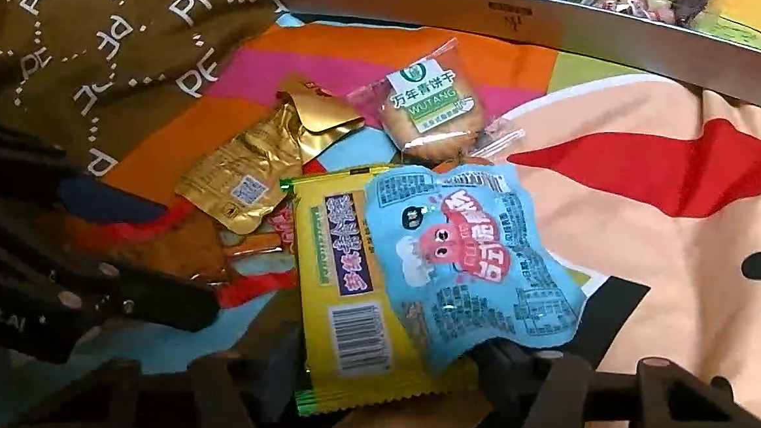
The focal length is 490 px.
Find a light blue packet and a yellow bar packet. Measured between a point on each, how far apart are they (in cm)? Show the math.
Light blue packet: pixel (466, 263), depth ≈ 14.1 cm
Yellow bar packet: pixel (364, 361), depth ≈ 13.1 cm
Difference in the image plane ≈ 4.0 cm
Depth difference = 14.1 − 13.1 = 1.0 cm
Straight-line distance = √(difference in the image plane² + depth difference²) = √(4.0² + 1.0²) = 4.1 cm
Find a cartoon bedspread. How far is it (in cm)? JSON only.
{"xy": [742, 239], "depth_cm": 15.2}
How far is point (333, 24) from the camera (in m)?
0.305
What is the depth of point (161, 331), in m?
0.166
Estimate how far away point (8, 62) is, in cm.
25.4
